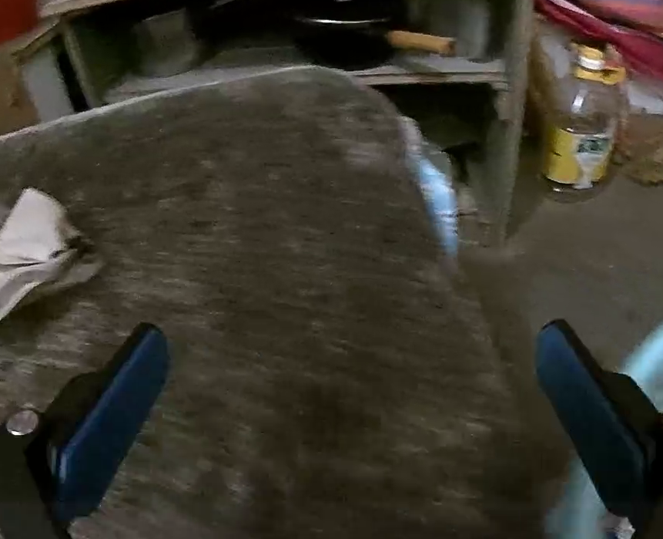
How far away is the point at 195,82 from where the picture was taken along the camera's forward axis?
0.749m

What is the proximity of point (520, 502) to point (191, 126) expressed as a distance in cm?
32.0

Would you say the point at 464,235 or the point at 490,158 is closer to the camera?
the point at 490,158

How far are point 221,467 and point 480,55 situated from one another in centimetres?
69.6

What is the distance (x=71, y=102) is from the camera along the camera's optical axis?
718mm

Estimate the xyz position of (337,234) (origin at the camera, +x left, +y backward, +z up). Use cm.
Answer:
(-0.3, -24.3, 1.8)

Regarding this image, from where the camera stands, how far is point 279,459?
0.557ft

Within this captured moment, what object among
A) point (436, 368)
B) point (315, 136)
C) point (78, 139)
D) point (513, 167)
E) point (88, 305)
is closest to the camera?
point (436, 368)

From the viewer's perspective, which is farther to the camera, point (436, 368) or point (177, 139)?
point (177, 139)

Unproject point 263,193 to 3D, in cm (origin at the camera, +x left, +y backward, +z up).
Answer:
(4.0, -27.2, 4.4)

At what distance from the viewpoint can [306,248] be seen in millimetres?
239

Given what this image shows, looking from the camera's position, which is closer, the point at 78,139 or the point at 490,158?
the point at 78,139

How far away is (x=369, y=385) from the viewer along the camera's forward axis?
0.186 metres

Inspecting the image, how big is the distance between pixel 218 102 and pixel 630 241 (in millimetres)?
887

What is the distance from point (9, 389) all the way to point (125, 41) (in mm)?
766

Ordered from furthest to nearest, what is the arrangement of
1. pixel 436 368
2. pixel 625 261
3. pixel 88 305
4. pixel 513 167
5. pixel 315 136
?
1. pixel 625 261
2. pixel 513 167
3. pixel 315 136
4. pixel 88 305
5. pixel 436 368

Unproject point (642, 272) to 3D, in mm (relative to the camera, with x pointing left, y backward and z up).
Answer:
(-621, -810, -31)

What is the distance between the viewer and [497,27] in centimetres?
62.0

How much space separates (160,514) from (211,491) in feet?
0.075

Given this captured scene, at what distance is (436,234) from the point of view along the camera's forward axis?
0.260m

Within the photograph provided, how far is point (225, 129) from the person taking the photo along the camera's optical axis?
0.325m

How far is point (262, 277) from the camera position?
0.229m

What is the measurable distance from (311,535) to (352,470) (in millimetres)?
29
